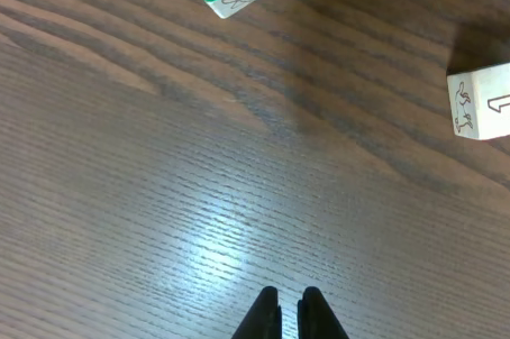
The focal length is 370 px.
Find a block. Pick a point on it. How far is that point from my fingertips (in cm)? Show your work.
Where the fingertips would meet: at (283, 307), depth ≈ 9.5 cm
Block: at (498, 99), depth ≈ 15.4 cm
Ahead = object depth − fingertip depth = 15.4 − 9.5 = 5.9 cm
Right of the fingertips ≈ 9.1 cm
Down from the fingertips ≈ -6.7 cm
Straight-line distance = √(ahead² + right² + down²) = √(5.9² + 9.1² + (-6.7)²) = 12.7 cm
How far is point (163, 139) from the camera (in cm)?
19.3
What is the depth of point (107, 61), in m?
0.186
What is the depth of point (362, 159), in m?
0.192
